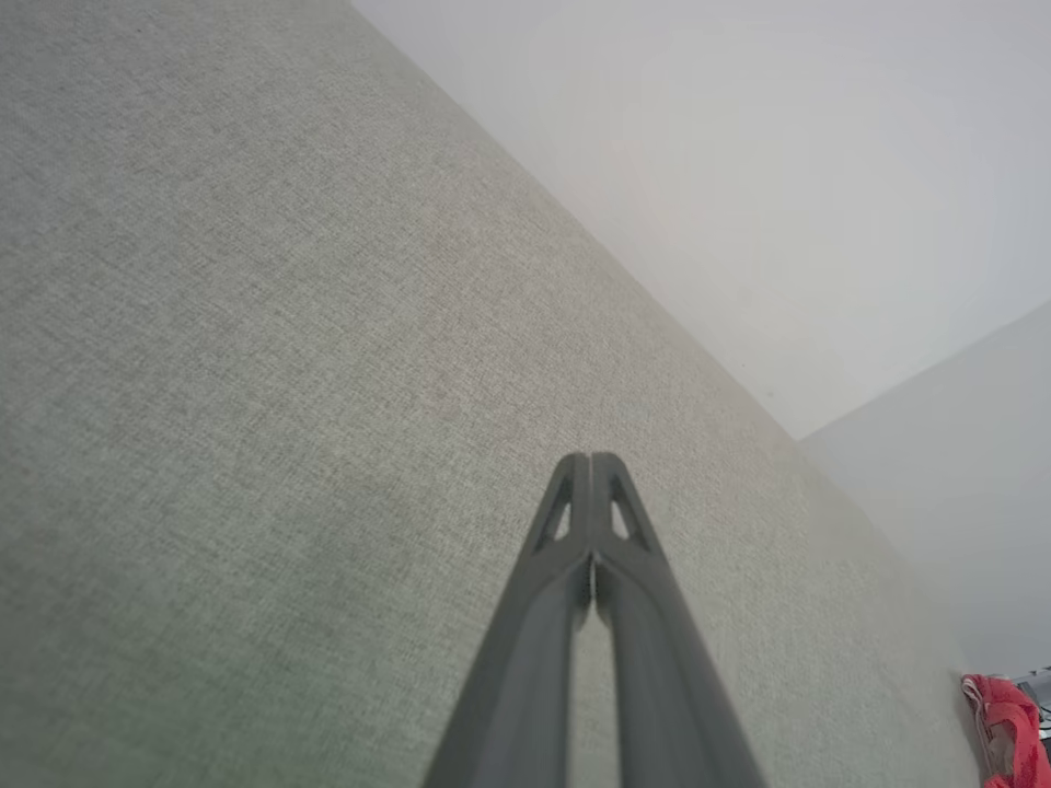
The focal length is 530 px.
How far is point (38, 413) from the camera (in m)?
0.124
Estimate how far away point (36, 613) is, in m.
0.108
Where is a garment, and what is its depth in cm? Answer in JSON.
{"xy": [1008, 728], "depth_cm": 41.0}
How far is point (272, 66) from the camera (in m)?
0.254
